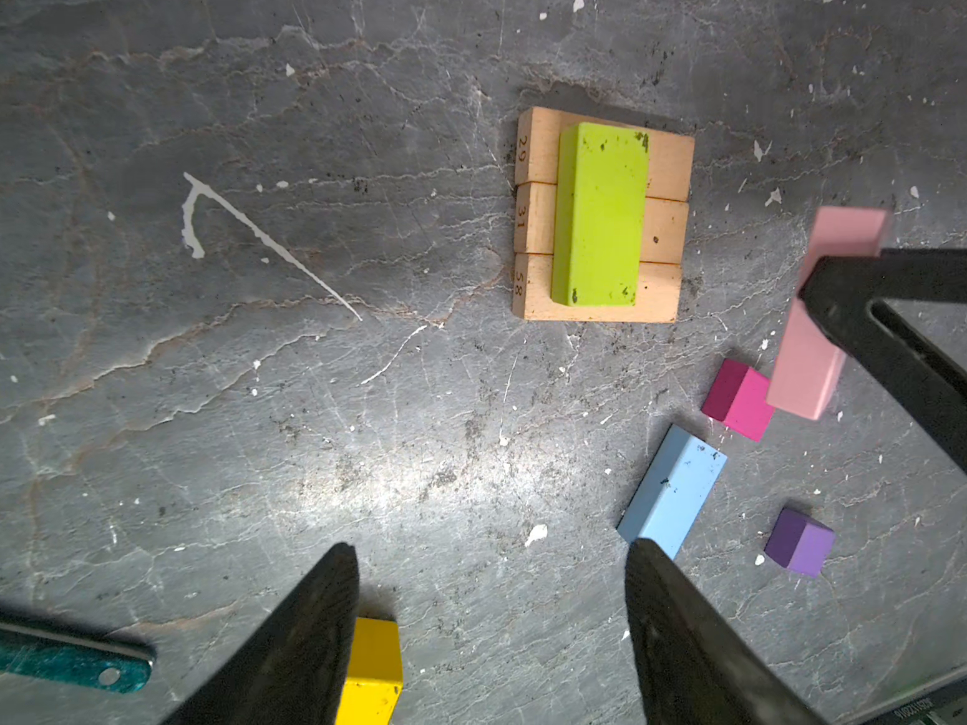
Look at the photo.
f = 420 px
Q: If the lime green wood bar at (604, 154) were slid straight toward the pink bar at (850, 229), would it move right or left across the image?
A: Right
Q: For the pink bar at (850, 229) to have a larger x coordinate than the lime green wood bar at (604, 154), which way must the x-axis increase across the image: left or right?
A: Right
